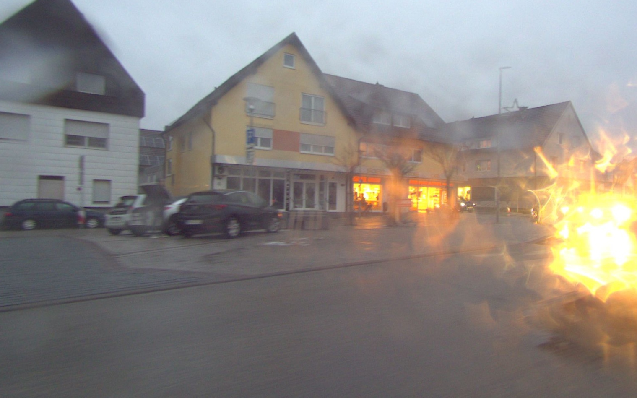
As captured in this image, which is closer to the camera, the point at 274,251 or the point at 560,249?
the point at 274,251

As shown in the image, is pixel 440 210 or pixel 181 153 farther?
pixel 181 153

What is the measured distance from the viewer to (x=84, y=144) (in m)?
24.3

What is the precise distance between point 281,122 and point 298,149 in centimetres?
226

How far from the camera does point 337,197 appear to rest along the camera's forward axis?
3176 centimetres

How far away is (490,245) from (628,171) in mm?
68163

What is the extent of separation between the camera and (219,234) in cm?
1264

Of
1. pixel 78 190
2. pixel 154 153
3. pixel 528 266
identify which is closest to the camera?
pixel 528 266

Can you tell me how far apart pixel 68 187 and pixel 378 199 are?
21449 millimetres

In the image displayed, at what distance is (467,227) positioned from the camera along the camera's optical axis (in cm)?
1582

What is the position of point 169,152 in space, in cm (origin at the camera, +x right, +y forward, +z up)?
(-1238, 3489, 369)

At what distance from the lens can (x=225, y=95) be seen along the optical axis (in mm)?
27085

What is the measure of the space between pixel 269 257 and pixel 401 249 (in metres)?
3.21

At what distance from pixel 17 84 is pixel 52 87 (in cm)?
152

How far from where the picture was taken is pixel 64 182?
2375 centimetres

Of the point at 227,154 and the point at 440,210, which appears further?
the point at 227,154

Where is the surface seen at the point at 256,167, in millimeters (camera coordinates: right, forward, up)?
(-4226, 28235, 2048)

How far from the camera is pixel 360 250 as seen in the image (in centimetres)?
946

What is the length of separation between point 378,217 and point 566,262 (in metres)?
21.1

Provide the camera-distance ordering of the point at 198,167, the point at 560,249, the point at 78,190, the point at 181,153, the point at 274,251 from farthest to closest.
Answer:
the point at 181,153
the point at 198,167
the point at 78,190
the point at 560,249
the point at 274,251

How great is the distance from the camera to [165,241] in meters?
10.4

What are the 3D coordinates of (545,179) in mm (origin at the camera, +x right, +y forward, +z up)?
(25505, 45238, 2098)

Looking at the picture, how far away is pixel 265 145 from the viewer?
94.0 feet
